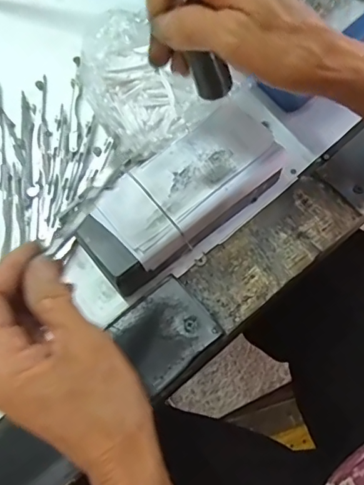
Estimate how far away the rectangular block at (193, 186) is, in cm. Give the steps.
Endpoints: (94, 261), (267, 128)
Physical size ≈ 15.9 cm
Size in the image = sqrt((267 - 94)^2 + (261 - 128)^2) = 218 px
Focal length ≈ 490 px
Depth = focal length * physical size / size in the image = 490 * 15.9 / 218 = 35.7 cm
